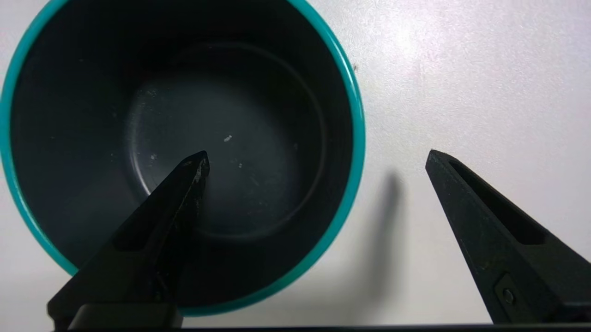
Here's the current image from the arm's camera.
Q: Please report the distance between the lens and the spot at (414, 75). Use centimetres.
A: 14.8 cm
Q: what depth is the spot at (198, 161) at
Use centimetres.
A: 11.5 cm
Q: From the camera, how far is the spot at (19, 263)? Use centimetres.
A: 16.7 cm
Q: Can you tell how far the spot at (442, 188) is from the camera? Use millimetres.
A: 114 mm
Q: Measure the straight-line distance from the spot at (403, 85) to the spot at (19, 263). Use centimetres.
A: 23.2 cm
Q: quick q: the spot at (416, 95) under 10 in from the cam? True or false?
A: true
